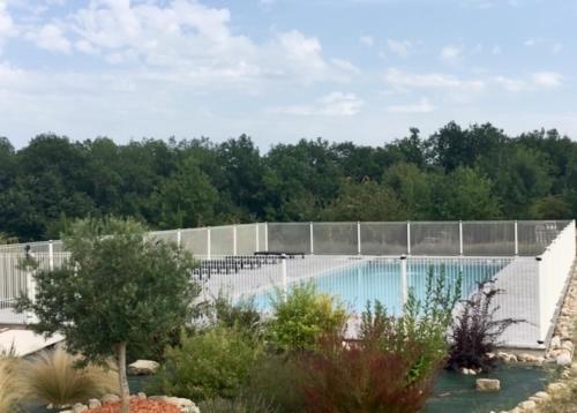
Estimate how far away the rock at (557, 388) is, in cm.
796.7
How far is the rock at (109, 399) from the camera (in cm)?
753.5
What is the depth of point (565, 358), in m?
9.406
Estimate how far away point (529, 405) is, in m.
7.418
